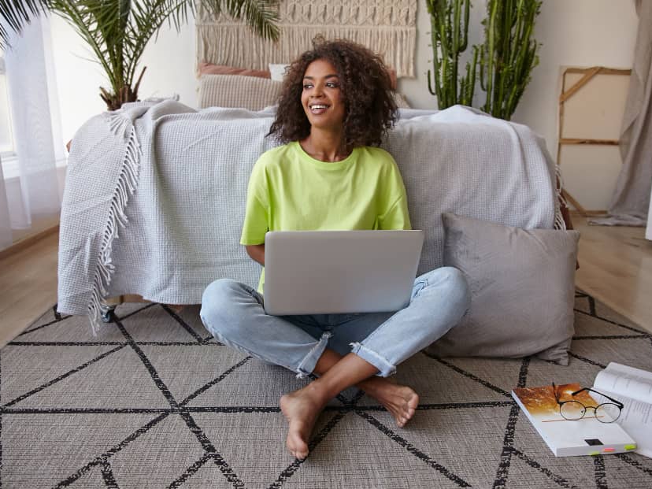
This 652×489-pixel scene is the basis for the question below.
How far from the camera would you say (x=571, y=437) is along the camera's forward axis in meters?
1.11

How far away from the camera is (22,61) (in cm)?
241

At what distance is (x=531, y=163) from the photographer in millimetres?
1619

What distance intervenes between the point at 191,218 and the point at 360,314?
575 millimetres

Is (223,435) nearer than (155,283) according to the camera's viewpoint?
Yes

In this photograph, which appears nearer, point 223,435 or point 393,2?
point 223,435

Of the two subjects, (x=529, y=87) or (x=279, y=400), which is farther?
(x=529, y=87)

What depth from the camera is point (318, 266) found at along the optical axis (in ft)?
3.60

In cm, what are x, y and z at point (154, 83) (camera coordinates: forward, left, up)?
(353, 109, 103)

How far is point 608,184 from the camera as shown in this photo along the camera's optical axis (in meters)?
3.78

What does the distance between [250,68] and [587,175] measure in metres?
2.37

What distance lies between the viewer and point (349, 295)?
1.15m

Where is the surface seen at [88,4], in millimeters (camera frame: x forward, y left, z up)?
(2347, 1010, 1023)

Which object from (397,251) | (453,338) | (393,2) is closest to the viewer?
(397,251)

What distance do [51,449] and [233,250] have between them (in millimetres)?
684

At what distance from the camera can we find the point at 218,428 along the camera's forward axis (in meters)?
1.16

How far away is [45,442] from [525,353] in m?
1.16

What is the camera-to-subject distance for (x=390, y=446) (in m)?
1.11

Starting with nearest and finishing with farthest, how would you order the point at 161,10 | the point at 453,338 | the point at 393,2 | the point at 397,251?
the point at 397,251 → the point at 453,338 → the point at 161,10 → the point at 393,2

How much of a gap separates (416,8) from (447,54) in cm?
41

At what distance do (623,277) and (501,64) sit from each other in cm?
160

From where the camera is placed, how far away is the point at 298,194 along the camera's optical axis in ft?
4.38

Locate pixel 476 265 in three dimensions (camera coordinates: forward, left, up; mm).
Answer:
(1495, -407, -57)
